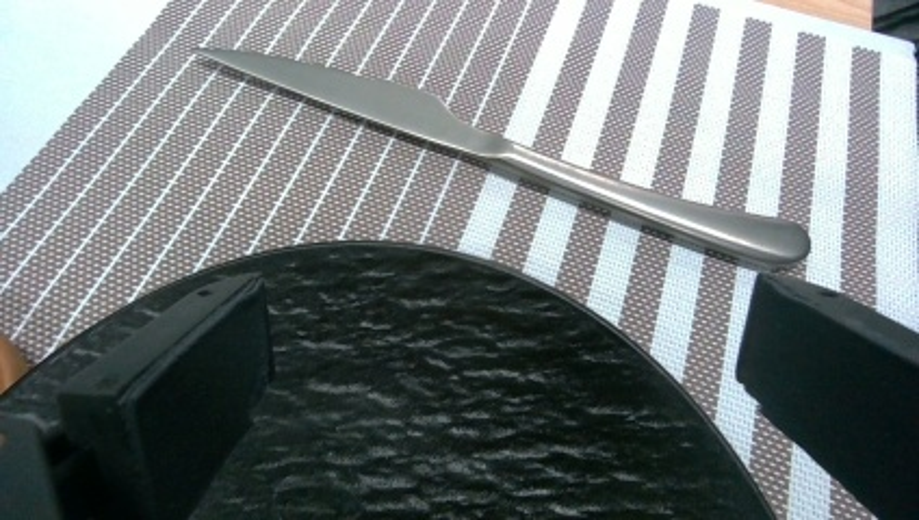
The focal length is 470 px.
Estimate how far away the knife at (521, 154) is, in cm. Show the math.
True size ~ 22.2 cm
Endpoints: (226, 50), (804, 254)
Size in pixels = sqrt((804 - 226)**2 + (254 - 50)**2) = 613 px
Depth = focal length * true size / size in pixels = 470 * 22.2 / 613 = 17.0 cm
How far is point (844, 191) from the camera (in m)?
0.17
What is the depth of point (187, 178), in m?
0.16
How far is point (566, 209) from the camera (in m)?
0.16
